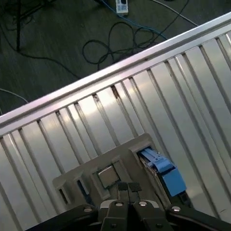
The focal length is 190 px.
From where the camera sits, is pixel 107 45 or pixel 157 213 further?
pixel 107 45

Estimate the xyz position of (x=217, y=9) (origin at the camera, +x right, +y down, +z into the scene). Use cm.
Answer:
(69.6, -71.9, 129.4)

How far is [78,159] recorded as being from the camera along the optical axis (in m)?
0.374

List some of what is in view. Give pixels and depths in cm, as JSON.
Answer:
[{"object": "square processor chip", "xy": [106, 177], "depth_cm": 35.4}, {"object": "dark floor", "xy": [34, 71], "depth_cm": 121.1}, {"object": "slatted metal table", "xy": [193, 96], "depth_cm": 39.0}, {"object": "grey parts tray", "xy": [121, 159], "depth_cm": 36.6}]

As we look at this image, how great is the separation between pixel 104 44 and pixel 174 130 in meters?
1.005

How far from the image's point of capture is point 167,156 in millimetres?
381

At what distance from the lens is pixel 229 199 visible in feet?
1.249

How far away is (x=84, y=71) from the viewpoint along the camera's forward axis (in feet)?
4.016

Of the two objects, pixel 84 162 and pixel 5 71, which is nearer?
pixel 84 162

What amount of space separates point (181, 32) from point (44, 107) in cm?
118.7

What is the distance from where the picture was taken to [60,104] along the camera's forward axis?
0.375 m

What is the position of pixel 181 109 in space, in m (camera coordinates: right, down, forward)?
(0.132, -0.013, 0.385)

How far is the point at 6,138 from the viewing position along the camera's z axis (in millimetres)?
369

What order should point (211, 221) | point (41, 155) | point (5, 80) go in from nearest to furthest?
1. point (211, 221)
2. point (41, 155)
3. point (5, 80)

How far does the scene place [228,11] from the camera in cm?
129.8

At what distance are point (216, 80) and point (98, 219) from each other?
1.261ft

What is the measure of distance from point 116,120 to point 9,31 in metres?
1.208

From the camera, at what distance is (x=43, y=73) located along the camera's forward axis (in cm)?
121.2
